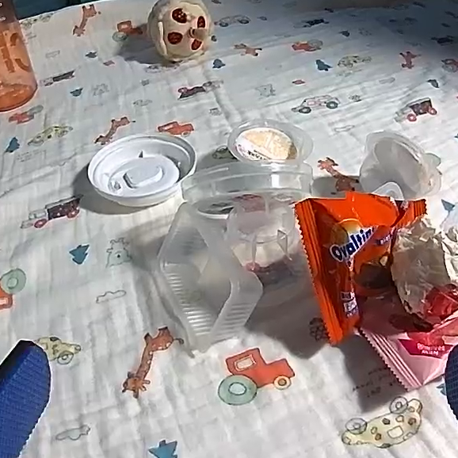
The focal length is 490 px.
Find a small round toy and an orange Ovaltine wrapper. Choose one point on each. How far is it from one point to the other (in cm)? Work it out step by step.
Small round toy: at (180, 24), depth ≈ 56.7 cm
Orange Ovaltine wrapper: at (347, 231), depth ≈ 25.2 cm
Gap across the image ≈ 27.1 cm
Depth gap = 56.7 - 25.2 = 31.5 cm
Distance = sqrt(gap across the image^2 + depth gap^2) = sqrt(27.1^2 + 31.5^2) = 41.6 cm
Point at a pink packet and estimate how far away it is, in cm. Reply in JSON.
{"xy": [413, 349], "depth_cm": 25.3}
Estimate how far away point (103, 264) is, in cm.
35.4
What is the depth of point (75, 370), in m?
0.28
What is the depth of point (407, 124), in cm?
47.0
